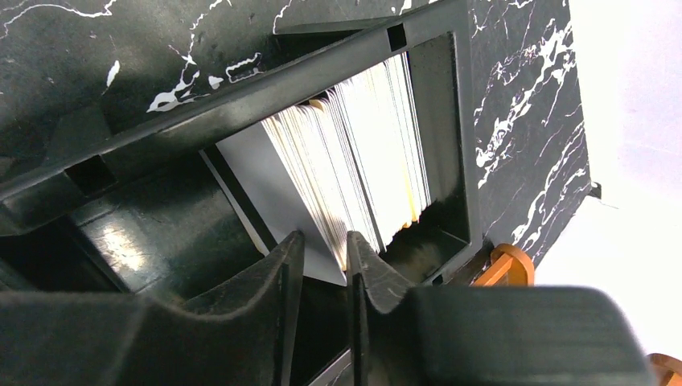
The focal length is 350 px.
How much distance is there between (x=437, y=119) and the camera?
0.483 feet

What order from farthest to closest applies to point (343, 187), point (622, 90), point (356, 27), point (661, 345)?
point (661, 345)
point (622, 90)
point (343, 187)
point (356, 27)

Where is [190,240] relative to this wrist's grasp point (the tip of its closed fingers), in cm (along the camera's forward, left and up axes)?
(1.9, 6.5, -0.4)

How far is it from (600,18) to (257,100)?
358mm

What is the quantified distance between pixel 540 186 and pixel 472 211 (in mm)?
257

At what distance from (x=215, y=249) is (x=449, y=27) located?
14.5 centimetres

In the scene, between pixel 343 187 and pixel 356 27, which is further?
pixel 343 187

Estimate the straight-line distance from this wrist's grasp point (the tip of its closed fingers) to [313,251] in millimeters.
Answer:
7

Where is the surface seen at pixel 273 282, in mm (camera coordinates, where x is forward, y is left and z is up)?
(88, 17, -22)

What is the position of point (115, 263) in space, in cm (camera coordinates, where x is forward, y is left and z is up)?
(15.2, 10.0, -2.9)

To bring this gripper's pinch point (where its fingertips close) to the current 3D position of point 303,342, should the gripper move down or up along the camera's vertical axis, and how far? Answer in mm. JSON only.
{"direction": "down", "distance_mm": 45}

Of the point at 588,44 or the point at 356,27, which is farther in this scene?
the point at 588,44

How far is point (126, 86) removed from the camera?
13.6cm

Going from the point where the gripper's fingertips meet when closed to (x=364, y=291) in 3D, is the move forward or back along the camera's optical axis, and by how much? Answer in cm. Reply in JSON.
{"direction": "back", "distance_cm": 6.9}

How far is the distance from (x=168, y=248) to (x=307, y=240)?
0.069m

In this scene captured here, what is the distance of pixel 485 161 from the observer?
0.299 meters

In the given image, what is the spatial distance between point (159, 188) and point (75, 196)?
0.081m

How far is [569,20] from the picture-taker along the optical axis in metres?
0.303

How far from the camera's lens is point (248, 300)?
0.074 m

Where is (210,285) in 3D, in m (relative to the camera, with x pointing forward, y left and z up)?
(0.182, 0.069, -0.046)

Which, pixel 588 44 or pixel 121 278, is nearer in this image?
pixel 121 278

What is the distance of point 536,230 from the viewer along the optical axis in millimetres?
408

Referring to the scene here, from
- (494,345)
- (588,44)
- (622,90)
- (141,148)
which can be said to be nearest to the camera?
(494,345)

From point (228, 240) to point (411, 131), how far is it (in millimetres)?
105

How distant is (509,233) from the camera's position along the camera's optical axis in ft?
1.211

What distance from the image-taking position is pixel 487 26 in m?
0.244

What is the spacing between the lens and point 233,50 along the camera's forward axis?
0.505 ft
